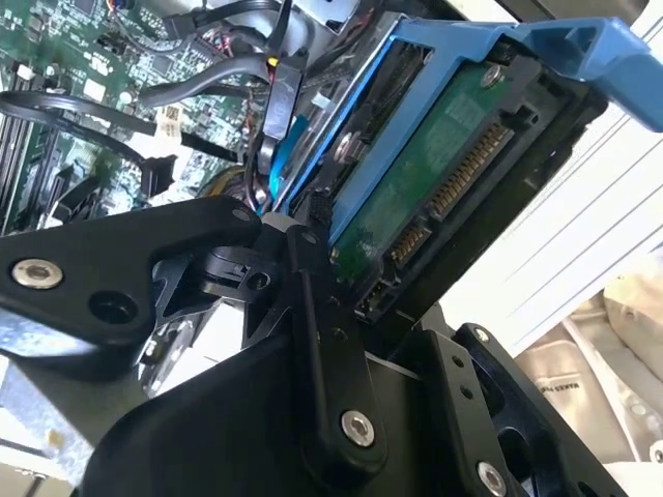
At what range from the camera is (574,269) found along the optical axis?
424mm

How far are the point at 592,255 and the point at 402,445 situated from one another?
0.427m

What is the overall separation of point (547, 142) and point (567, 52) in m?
0.018

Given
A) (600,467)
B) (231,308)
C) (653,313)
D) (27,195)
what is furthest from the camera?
(653,313)

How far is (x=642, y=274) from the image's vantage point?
690 millimetres

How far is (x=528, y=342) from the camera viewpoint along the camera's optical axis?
1.572ft

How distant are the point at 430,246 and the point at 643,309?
0.768 metres

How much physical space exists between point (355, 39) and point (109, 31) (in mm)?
185

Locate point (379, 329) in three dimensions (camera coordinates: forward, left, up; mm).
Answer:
(111, -13, -22)

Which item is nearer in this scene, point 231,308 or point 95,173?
point 231,308

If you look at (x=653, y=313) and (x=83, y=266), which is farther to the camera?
(x=653, y=313)

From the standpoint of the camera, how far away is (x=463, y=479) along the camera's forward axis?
65 millimetres

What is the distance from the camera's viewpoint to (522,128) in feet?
0.281

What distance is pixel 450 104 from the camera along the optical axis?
0.106 metres

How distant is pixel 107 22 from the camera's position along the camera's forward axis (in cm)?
28.4

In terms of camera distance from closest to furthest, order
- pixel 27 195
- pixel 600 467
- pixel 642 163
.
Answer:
pixel 600 467 < pixel 27 195 < pixel 642 163

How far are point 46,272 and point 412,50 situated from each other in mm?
128

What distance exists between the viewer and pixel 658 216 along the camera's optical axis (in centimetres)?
39.2

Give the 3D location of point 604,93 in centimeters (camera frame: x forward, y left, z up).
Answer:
(7.8, -5.3, 2.9)

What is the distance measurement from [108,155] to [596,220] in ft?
1.462

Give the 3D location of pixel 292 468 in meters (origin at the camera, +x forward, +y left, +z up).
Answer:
(0.061, 0.006, -0.033)

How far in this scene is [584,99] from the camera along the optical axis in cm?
7.9
